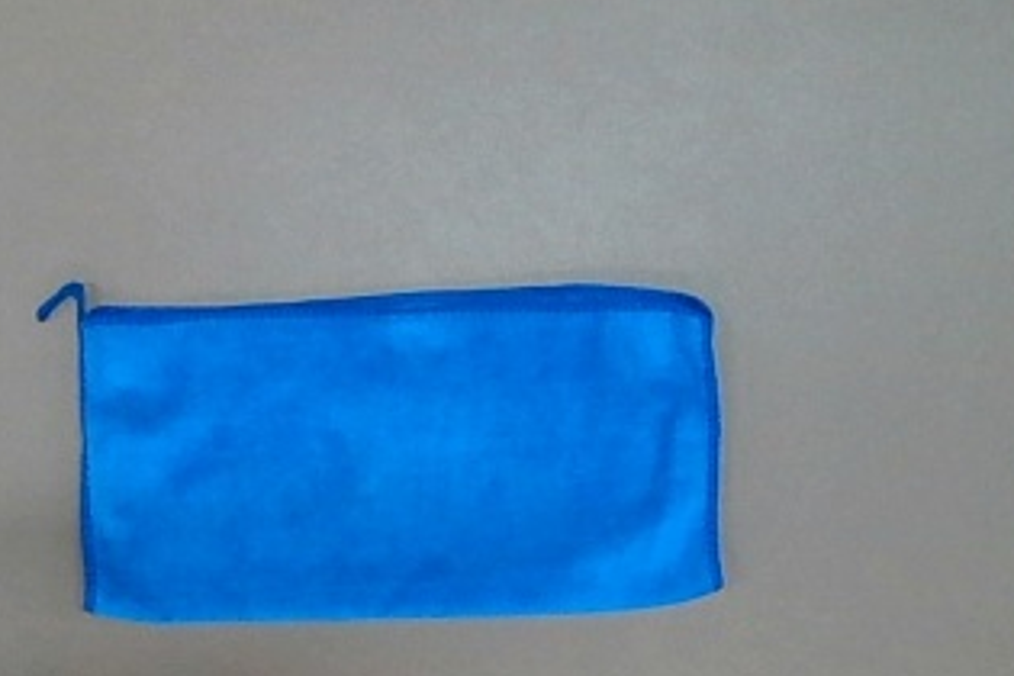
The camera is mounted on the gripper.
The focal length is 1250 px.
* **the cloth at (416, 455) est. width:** 15.0 cm
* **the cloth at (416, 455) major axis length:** 29.6 cm
